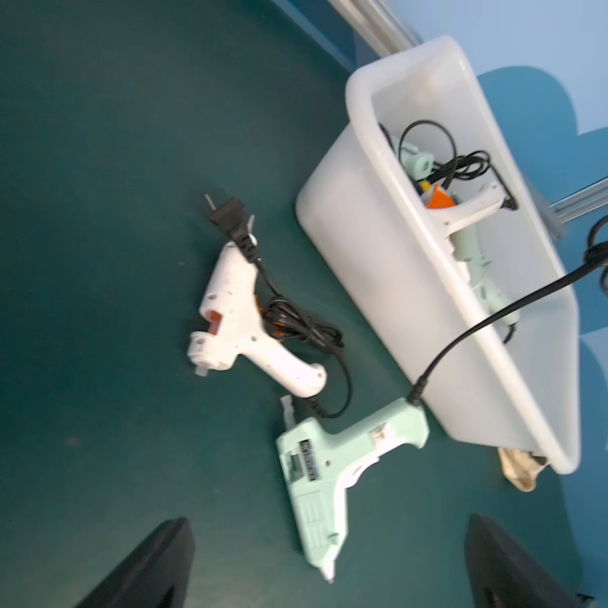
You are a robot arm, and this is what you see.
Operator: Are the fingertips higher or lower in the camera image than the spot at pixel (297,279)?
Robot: The fingertips are lower in the camera image.
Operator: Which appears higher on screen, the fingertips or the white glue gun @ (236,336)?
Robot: The white glue gun @ (236,336) is higher in the shot.
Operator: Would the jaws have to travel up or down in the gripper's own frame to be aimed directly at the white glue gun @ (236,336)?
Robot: It's down in the gripper's frame.
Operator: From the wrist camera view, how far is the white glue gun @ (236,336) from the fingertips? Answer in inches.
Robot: Around 6.4 inches, I'd say.
